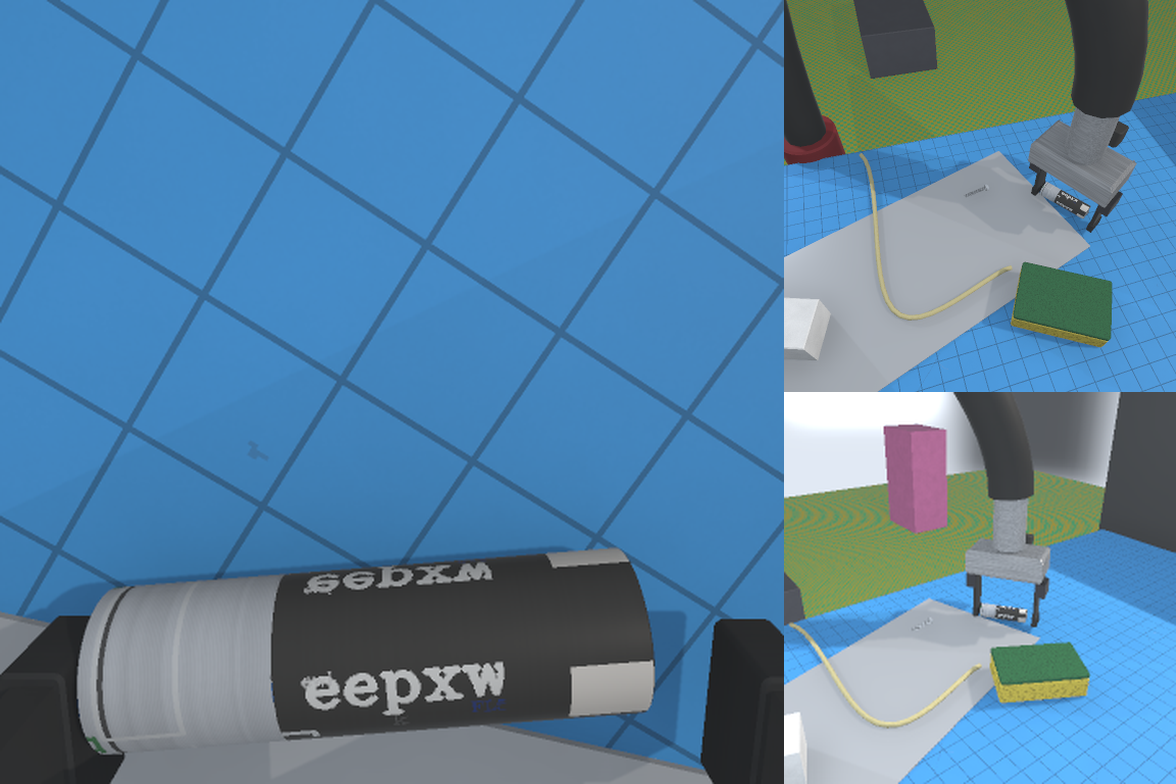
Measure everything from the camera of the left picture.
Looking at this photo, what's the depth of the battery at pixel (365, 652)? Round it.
0.08 meters
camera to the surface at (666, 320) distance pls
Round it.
0.10 meters
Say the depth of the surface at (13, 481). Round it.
0.10 meters
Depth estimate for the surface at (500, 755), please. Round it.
0.11 meters
